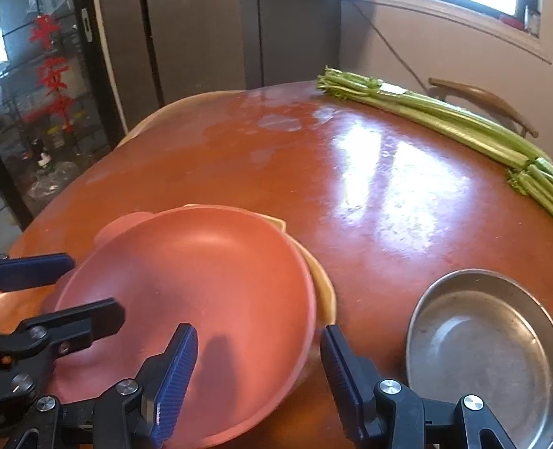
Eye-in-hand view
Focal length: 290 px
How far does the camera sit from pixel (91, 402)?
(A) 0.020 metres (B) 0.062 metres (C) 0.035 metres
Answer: (B)
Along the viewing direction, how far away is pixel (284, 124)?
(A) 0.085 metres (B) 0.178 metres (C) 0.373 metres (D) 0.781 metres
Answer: (C)
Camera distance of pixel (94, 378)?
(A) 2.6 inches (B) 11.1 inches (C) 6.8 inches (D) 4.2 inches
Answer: (D)
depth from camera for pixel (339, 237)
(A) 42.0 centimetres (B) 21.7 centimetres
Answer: (B)
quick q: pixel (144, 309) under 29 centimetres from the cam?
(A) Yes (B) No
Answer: (A)
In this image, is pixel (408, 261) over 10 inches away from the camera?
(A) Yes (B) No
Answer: (B)
